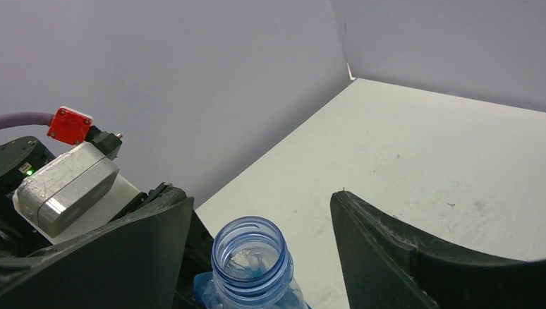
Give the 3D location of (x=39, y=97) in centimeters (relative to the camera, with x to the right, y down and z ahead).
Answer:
(-42.5, -10.3, 54.2)

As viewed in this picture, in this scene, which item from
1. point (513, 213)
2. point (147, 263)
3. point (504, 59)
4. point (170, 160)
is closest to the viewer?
point (147, 263)

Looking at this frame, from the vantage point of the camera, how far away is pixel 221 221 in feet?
2.284

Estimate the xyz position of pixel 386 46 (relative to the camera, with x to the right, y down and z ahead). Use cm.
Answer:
(29.0, -27.6, 78.7)

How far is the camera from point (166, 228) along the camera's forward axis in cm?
11.3

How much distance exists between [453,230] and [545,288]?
0.517 meters

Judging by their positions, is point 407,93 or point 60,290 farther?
point 407,93

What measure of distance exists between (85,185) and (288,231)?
0.486 m

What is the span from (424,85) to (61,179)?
81.0 cm

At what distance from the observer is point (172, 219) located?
0.398 ft

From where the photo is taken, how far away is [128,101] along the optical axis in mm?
631

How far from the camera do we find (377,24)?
76.9 cm

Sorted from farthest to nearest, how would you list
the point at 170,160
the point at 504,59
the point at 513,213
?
the point at 170,160
the point at 504,59
the point at 513,213

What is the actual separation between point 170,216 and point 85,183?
0.236ft

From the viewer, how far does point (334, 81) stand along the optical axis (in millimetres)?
944

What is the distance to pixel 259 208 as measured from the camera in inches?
26.85

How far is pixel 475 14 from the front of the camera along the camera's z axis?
58.1cm

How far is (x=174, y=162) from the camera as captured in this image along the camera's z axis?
734 millimetres

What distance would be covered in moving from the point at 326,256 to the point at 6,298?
20.75 inches

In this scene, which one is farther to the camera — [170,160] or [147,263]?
[170,160]

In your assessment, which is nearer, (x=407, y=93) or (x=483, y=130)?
(x=483, y=130)

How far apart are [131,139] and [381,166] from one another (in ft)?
1.764

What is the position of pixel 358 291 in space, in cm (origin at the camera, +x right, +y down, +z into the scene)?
(3.0, 4.9, 10.8)
